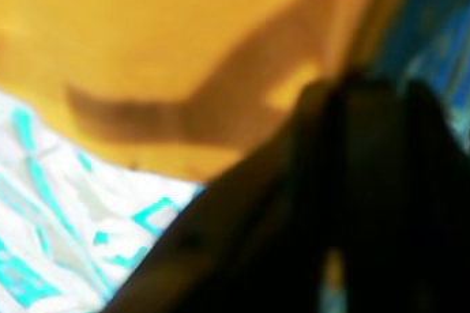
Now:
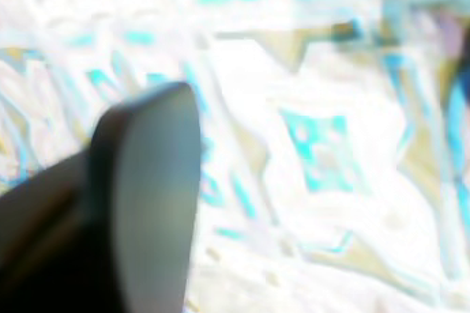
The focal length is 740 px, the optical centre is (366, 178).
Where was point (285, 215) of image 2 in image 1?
out of view
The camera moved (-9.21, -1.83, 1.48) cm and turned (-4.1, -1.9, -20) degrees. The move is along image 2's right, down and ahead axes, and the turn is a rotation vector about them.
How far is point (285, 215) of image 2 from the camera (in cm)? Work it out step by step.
In image 1: out of view, so can't triangulate
Depth by eye ≈ 25.0 cm
